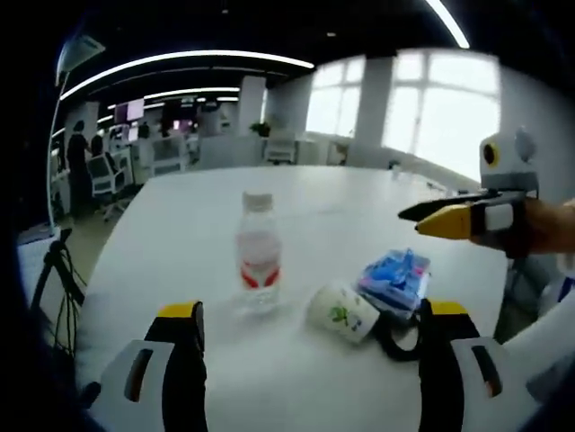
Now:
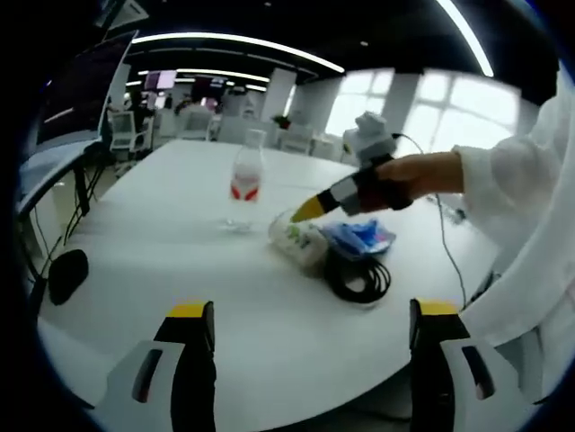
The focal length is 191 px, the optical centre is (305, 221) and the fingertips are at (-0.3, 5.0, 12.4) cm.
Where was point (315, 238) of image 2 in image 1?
[366, 315]
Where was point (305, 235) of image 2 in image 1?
[355, 315]
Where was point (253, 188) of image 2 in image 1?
[272, 270]
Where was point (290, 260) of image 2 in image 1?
[337, 337]
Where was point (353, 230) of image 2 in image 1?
[396, 283]
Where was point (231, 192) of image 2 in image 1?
[244, 281]
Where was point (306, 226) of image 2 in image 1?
[352, 301]
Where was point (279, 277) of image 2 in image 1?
[332, 364]
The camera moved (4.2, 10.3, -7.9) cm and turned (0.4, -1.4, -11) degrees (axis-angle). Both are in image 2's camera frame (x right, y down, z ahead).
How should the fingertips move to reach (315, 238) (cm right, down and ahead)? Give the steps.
Match in image 1: (366, 315)
Lens distortion: too large to triangulate
Estimated depth ~ 28.5 cm
Right of the camera = (x - centre x) * depth / focal length = (315 - 305) * 28.5 / 191 = 1.5 cm
Down from the camera = (y - centre y) * depth / focal length = (238 - 221) * 28.5 / 191 = 2.5 cm
Offset = (right, down, depth) - fingertips = (1.5, 2.5, 28.5) - (-0.3, 5.0, 12.4) = (1.8, -2.5, 16.1) cm
Between the fingers? no
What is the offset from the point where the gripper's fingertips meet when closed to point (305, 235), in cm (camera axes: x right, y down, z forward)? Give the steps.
Match in image 1: (355, 315)
Lens distortion: too large to triangulate
Estimated depth ~ 28.3 cm
Right of the camera = (x - centre x) * depth / focal length = (305 - 305) * 28.3 / 191 = 0.0 cm
Down from the camera = (y - centre y) * depth / focal length = (235 - 221) * 28.3 / 191 = 2.1 cm
Offset = (right, down, depth) - fingertips = (0.0, 2.1, 28.3) - (-0.3, 5.0, 12.4) = (0.3, -2.9, 15.9) cm
Between the fingers? no
